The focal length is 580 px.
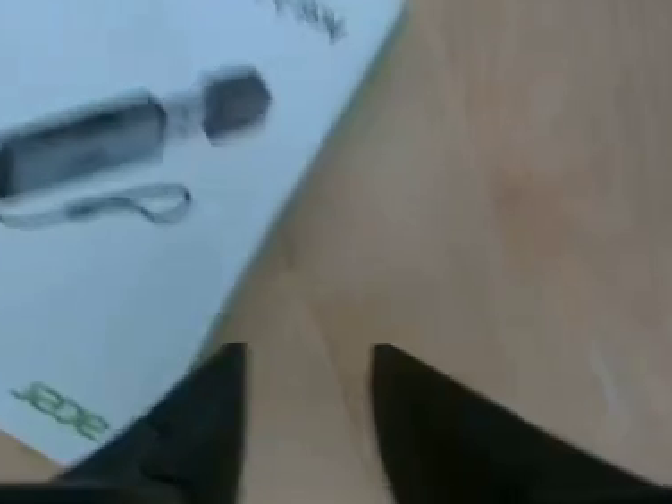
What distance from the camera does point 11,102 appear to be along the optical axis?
107mm

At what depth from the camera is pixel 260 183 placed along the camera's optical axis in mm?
116

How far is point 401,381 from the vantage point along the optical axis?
9.0 centimetres

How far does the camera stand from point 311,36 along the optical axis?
0.117 meters

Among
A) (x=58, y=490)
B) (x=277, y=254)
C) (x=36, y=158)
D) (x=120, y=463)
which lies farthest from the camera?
(x=277, y=254)

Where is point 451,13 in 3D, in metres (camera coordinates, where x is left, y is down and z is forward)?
(-0.026, -0.055, 0.140)

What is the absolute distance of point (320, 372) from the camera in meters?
0.136

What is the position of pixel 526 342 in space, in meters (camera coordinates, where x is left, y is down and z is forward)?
(-0.044, 0.022, 0.145)

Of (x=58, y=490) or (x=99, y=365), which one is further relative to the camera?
(x=99, y=365)

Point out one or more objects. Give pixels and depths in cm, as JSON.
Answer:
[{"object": "box", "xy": [72, 177], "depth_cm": 11.0}]

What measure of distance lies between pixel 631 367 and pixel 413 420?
88 mm

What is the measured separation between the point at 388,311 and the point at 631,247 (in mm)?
60

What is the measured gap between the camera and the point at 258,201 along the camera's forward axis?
0.116 m

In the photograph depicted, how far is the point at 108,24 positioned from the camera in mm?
110

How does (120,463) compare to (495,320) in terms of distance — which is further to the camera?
(495,320)

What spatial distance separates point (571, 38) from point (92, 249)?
0.390 ft

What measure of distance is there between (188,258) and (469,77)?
0.078 metres

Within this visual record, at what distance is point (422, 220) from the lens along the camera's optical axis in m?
0.140
